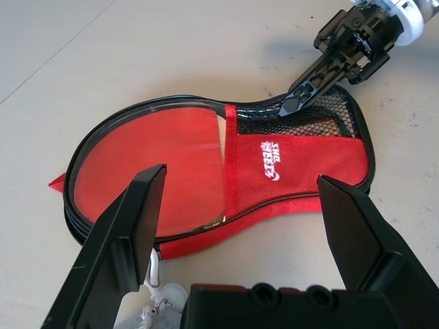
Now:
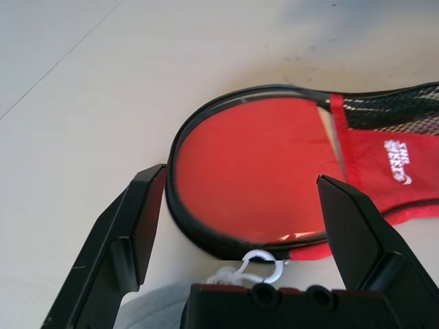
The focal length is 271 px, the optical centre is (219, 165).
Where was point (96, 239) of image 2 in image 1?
on the gripper
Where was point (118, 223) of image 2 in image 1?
on the gripper
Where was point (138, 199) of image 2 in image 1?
on the gripper
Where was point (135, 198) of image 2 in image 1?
on the gripper
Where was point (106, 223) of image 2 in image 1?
on the gripper
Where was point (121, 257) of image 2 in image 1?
on the gripper
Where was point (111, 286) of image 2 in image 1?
on the gripper
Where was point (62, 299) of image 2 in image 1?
on the gripper
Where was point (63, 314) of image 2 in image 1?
on the gripper
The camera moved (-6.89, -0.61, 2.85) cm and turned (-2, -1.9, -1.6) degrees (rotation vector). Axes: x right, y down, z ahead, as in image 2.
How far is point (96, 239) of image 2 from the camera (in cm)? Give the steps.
In image 1: it moves with the camera, so can't triangulate
Depth ≈ 7.7 cm
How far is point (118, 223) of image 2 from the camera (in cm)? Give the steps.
In image 1: it moves with the camera, so can't triangulate
Depth ≈ 8.3 cm
